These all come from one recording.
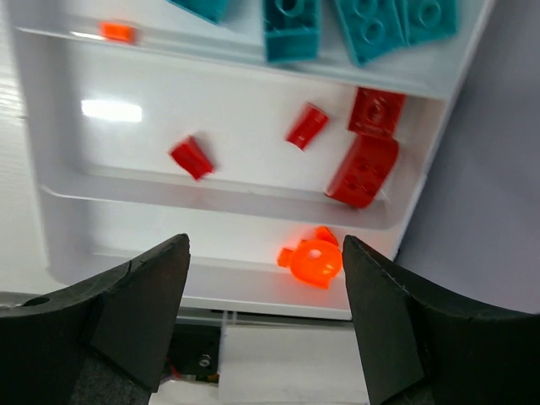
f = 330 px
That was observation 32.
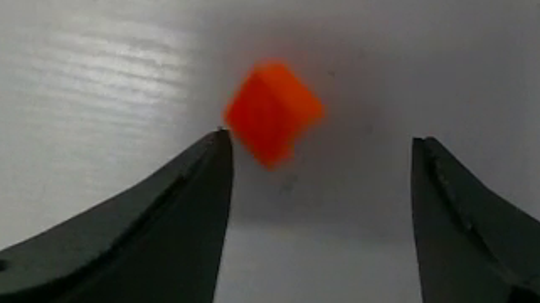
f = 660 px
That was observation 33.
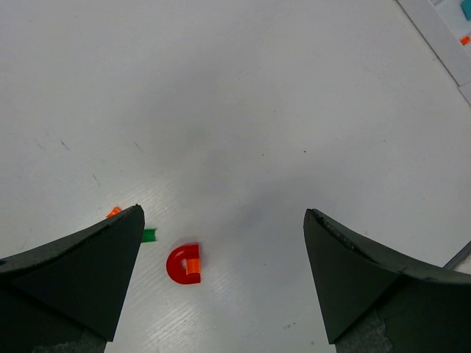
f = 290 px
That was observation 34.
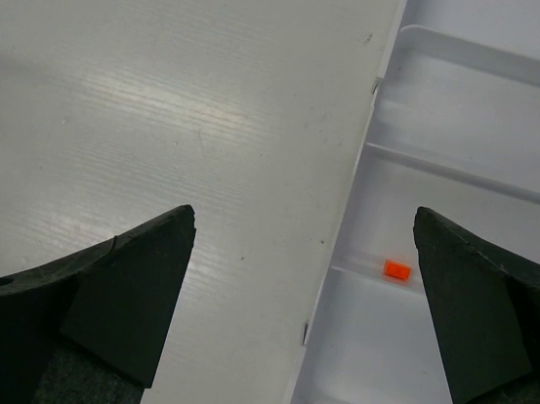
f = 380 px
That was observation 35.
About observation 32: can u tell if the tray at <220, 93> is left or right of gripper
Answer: Should be left.
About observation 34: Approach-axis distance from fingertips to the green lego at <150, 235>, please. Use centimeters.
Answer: Approx. 8.4 centimeters.
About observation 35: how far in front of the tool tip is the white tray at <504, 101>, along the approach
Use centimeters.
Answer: Approximately 12.9 centimeters.
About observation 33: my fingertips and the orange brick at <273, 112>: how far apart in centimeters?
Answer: It measures 1.5 centimeters.
